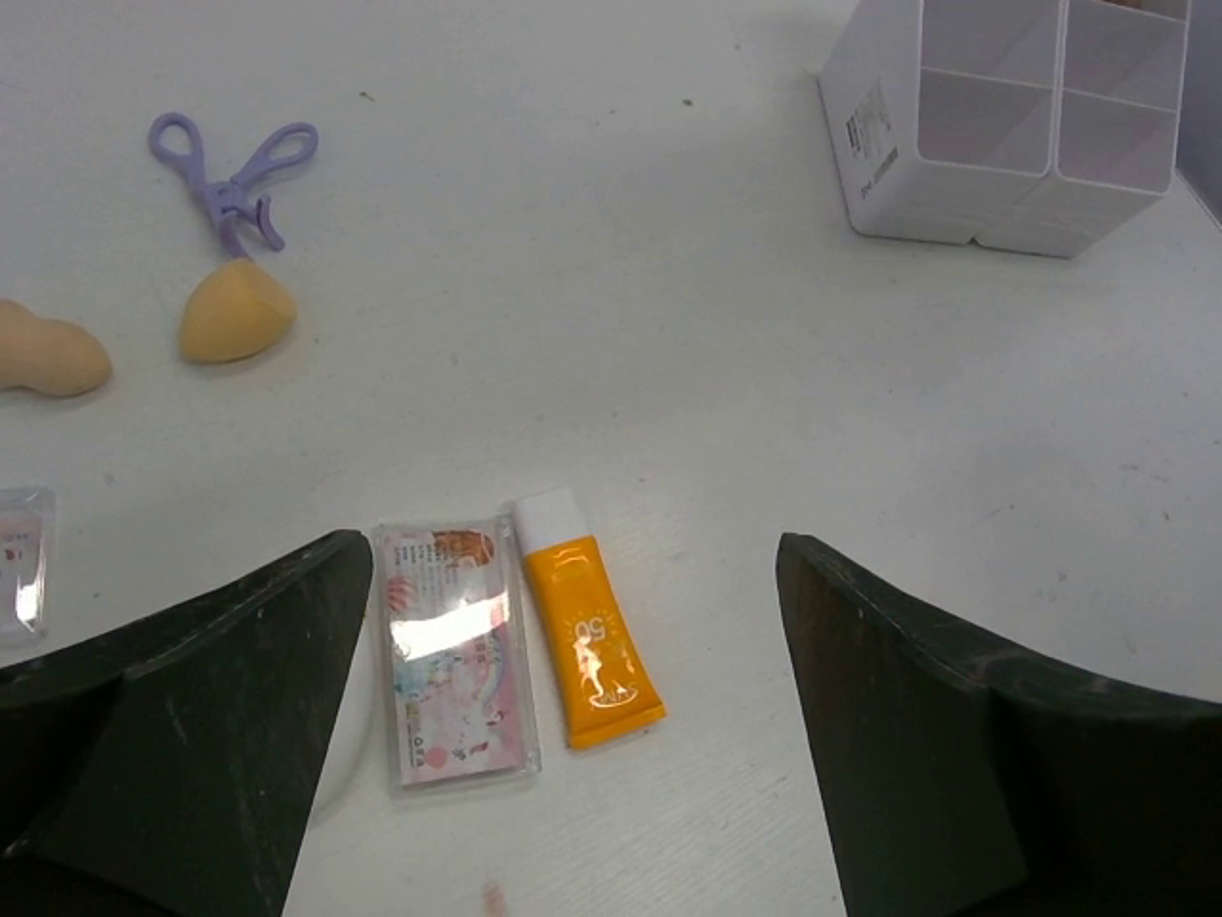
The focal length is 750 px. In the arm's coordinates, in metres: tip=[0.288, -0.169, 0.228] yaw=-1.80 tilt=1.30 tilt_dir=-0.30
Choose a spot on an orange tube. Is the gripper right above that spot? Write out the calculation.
Orange tube: pixel (590, 639)
Going straight down, the gripper lands at: (472, 680)
Error right in the picture ≈ 0.052 m
Error up in the picture ≈ 0.019 m
Picture right, in the arm's axes = (cos(yaw), sin(yaw)) = (cos(-1.80), sin(-1.80)) = (-0.227, -0.974)
Picture up, in the arm's axes = (-sin(yaw), cos(yaw)) = (0.974, -0.227)
Move = error right * picture right + error up * picture up = 0.052 * (-0.227, -0.974) + 0.019 * (0.974, -0.227) = (0.007, -0.055) m
New position = tip + move = (0.288, -0.169) + (0.007, -0.055) = (0.295, -0.224) m
Length of the move = sqrt(0.007^2 + (-0.055)^2) = 0.055 m
Lined up (within 0.02 m)? 0.055 >= 0.02, so no
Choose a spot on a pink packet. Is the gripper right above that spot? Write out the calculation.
Pink packet: pixel (453, 654)
Going straight down, the gripper lands at: (472, 680)
Error right in the picture ≈ -0.009 m
Error up in the picture ≈ 0.011 m
Picture right, in the arm's axes = (cos(yaw), sin(yaw)) = (cos(-1.80), sin(-1.80)) = (-0.227, -0.974)
Picture up, in the arm's axes = (-sin(yaw), cos(yaw)) = (0.974, -0.227)
Move = error right * picture right + error up * picture up = -0.009 * (-0.227, -0.974) + 0.011 * (0.974, -0.227) = (0.013, 0.006) m
New position = tip + move = (0.288, -0.169) + (0.013, 0.006) = (0.301, -0.163) m
Length of the move = sqrt(0.013^2 + 0.006^2) = 0.014 m
Lined up (within 0.02 m)? 0.014 < 0.02, so yes
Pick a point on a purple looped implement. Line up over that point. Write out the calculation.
Purple looped implement: pixel (226, 195)
Going straight down, the gripper lands at: (472, 680)
Error right in the picture ≈ -0.143 m
Error up in the picture ≈ 0.234 m
Picture right, in the arm's axes = (cos(yaw), sin(yaw)) = (cos(-1.80), sin(-1.80)) = (-0.227, -0.974)
Picture up, in the arm's axes = (-sin(yaw), cos(yaw)) = (0.974, -0.227)
Move = error right * picture right + error up * picture up = -0.143 * (-0.227, -0.974) + 0.234 * (0.974, -0.227) = (0.260, 0.086) m
New position = tip + move = (0.288, -0.169) + (0.260, 0.086) = (0.548, -0.083) m
Length of the move = sqrt(0.260^2 + 0.086^2) = 0.274 m
Lined up before the move (within 0.02 m)? 0.274 >= 0.02, so no
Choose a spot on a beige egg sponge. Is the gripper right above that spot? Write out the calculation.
Beige egg sponge: pixel (235, 310)
Going straight down, the gripper lands at: (472, 680)
Error right in the picture ≈ -0.120 m
Error up in the picture ≈ 0.155 m
Picture right, in the arm's axes = (cos(yaw), sin(yaw)) = (cos(-1.80), sin(-1.80)) = (-0.227, -0.974)
Picture up, in the arm's axes = (-sin(yaw), cos(yaw)) = (0.974, -0.227)
Move = error right * picture right + error up * picture up = -0.120 * (-0.227, -0.974) + 0.155 * (0.974, -0.227) = (0.178, 0.082) m
New position = tip + move = (0.288, -0.169) + (0.178, 0.082) = (0.466, -0.087) m
Length of the move = sqrt(0.178^2 + 0.082^2) = 0.196 m
Lined up (within 0.02 m)? 0.196 >= 0.02, so no
